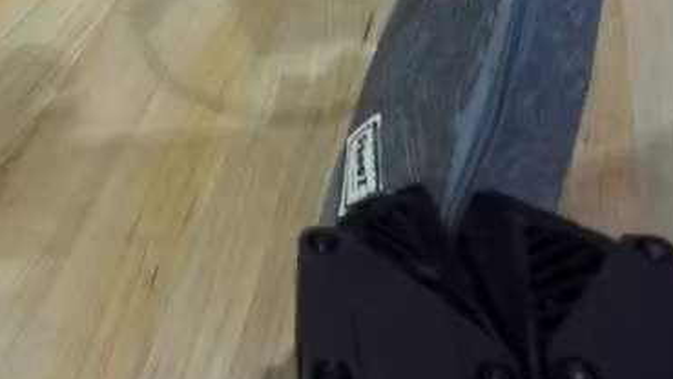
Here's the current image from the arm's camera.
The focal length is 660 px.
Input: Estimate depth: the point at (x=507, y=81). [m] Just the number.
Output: 0.215
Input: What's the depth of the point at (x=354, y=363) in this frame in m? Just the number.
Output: 0.114
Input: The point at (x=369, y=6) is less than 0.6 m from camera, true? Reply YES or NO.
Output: YES
